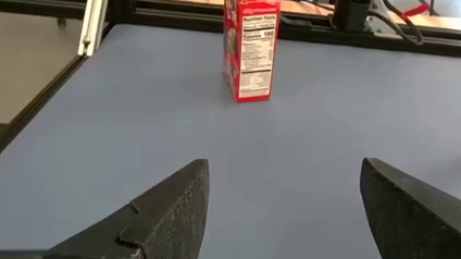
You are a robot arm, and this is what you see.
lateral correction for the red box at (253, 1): left
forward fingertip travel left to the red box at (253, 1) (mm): 263
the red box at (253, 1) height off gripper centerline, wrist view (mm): up 41
